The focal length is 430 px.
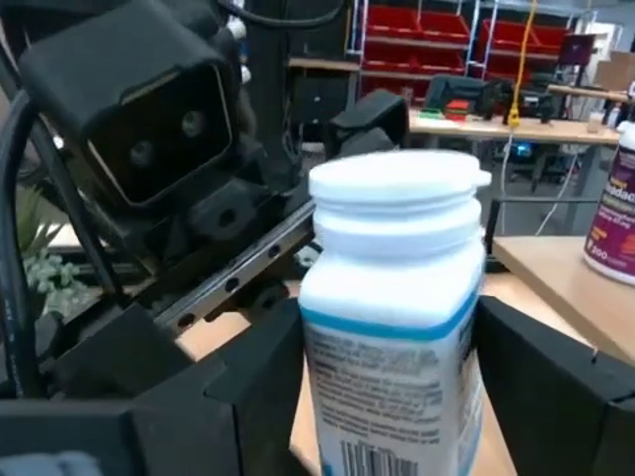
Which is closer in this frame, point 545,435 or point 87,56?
point 545,435

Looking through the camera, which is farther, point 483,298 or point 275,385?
point 483,298

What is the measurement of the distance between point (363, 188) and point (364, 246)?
1.2cm

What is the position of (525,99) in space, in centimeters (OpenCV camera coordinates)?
(134.9, -89.3, 267.6)

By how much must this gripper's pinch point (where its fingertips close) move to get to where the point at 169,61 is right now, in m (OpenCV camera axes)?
(-0.054, -0.063, 0.000)

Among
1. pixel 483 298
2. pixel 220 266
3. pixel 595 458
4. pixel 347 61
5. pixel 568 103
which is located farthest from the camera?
pixel 347 61

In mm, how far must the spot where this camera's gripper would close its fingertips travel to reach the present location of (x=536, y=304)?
495

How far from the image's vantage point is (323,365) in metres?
0.098

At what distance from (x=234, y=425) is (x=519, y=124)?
2796mm

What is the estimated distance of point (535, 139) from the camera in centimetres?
230.5

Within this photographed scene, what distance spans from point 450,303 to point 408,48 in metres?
4.459

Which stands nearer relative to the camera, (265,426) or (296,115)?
(265,426)

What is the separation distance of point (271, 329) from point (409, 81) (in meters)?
4.376

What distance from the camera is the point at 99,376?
4.86 inches

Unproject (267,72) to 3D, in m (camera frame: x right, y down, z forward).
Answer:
(-0.051, -0.173, 0.450)

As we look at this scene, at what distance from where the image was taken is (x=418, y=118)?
8.178ft

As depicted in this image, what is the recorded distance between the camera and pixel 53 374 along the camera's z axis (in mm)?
122

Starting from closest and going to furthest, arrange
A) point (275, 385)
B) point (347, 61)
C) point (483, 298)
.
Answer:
1. point (275, 385)
2. point (483, 298)
3. point (347, 61)

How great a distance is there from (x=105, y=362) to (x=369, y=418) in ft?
0.251

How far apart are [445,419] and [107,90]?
4.25 inches

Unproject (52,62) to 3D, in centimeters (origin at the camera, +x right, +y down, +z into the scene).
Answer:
(-6.3, -4.2, 10.6)

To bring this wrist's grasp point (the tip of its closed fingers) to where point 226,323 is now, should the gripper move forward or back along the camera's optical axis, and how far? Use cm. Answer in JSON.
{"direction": "forward", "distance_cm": 35.3}

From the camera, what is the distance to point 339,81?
13.389ft

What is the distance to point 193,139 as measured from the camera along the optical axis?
126 millimetres

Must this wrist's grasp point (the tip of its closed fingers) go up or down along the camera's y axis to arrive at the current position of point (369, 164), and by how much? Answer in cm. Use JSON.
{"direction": "up", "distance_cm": 3.6}

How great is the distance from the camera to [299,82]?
417.7cm

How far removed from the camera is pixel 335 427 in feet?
0.339
